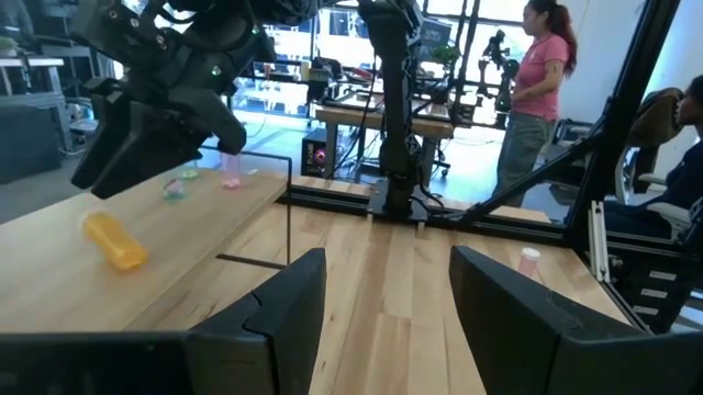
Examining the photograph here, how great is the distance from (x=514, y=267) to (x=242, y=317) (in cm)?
65.6

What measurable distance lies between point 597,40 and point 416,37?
148.40 inches

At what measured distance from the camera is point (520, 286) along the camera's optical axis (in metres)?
0.076

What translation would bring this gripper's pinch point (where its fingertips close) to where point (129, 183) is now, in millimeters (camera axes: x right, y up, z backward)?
(-185, 32, -164)

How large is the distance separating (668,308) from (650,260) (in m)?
0.119

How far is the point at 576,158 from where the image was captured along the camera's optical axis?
2.180ft

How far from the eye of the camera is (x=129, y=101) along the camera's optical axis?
0.923 ft

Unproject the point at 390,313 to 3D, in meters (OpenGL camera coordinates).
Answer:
(0.049, -0.154, -0.488)

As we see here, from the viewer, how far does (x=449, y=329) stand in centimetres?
46.9

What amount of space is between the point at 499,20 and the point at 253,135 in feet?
8.808

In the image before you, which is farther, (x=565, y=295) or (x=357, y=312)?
(x=565, y=295)

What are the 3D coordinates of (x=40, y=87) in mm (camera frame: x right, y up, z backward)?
(-2824, 1022, -3159)

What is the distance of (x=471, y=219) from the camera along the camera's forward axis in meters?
0.750

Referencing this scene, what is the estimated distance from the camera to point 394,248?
65.6cm

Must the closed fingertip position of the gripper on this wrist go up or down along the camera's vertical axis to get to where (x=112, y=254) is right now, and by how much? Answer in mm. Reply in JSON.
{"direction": "down", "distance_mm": 24}

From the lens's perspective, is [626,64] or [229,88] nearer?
[229,88]

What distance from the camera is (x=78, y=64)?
3519 mm

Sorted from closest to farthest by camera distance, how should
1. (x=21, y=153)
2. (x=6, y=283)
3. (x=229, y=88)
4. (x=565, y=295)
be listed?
1. (x=6, y=283)
2. (x=229, y=88)
3. (x=565, y=295)
4. (x=21, y=153)

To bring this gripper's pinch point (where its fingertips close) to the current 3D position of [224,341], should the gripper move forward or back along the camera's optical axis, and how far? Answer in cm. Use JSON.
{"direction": "back", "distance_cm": 6.6}

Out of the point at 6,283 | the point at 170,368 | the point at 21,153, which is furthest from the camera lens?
the point at 21,153

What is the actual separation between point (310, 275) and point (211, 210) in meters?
0.347

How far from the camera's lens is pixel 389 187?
75.8cm

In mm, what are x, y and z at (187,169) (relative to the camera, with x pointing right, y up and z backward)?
(-236, 44, -499)

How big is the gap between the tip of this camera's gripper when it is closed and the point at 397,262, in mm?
513

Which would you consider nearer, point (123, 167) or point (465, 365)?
point (123, 167)

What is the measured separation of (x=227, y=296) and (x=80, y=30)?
0.351 metres

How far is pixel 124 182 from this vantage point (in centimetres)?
27.1
